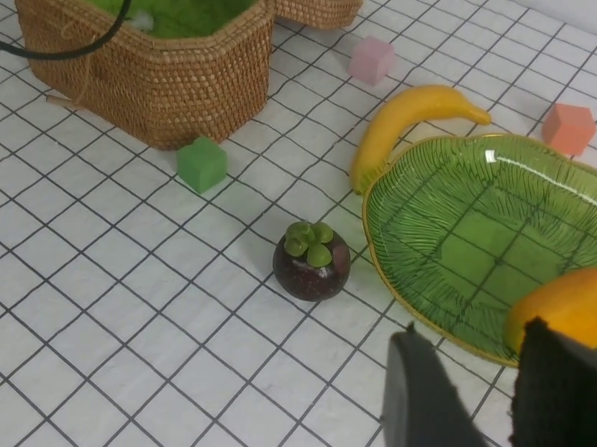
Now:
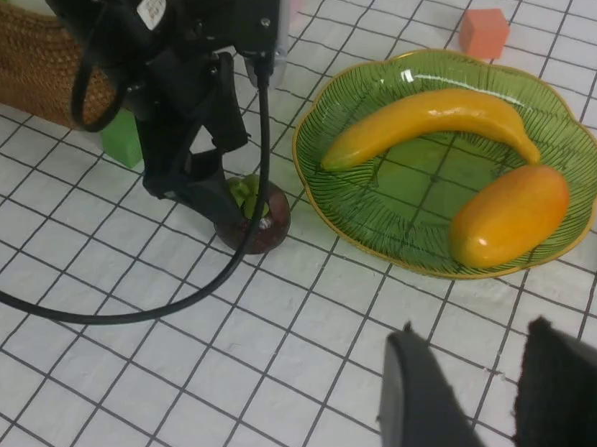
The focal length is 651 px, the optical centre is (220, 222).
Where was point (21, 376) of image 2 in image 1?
[62, 374]
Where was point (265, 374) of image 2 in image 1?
[300, 423]
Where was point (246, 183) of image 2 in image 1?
[313, 230]
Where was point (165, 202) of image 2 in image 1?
[227, 232]
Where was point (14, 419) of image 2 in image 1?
[47, 415]
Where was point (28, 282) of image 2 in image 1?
[84, 284]
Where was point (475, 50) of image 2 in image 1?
[557, 143]
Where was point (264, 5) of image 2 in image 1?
moved
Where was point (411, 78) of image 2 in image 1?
[491, 159]
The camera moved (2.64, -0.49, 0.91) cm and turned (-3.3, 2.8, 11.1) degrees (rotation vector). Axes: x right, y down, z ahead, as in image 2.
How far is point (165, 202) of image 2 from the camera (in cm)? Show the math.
Match in image 1: (227, 232)
Lens distortion: small
Corrected for the turn = (227, 232) rotated by (3.3, -2.8, -11.1) degrees = (194, 196)
Disparity in x = 194 - 165 = 29 px
Pixels from centre = 194 - 220 = -26 px
Depth = (focal length × move right - pixels from centre × move ahead) / disparity = (651 × 2.64 - (-26) × 0.91) / 29 = (1718.64 - (-23.66)) / 29 = 1742.3 / 29 = 60.1 cm
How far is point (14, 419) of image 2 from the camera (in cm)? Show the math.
Match in image 1: (47, 415)
Lens distortion: small
Corrected for the turn = (47, 415) rotated by (3.3, -2.8, -11.1) degrees = (53, 410)
Disparity in x = 53 - 14 = 39 px
Pixels from centre = 53 - 220 = -167 px
Depth = (focal length × move right - pixels from centre × move ahead) / disparity = (651 × 2.64 - (-167) × 0.91) / 39 = (1718.64 - (-151.97)) / 39 = 1870.61 / 39 = 48.0 cm
